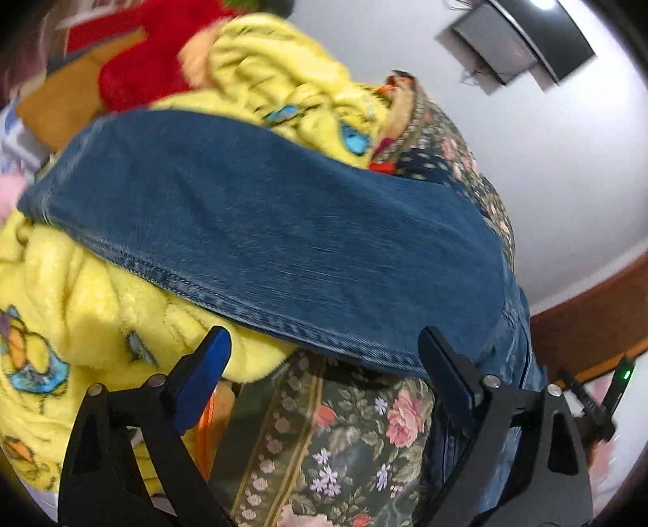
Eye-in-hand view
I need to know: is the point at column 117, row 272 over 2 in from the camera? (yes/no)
yes
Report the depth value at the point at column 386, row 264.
16.1 cm
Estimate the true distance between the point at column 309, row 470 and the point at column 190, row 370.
13.5 cm
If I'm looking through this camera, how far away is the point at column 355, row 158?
22.0 cm
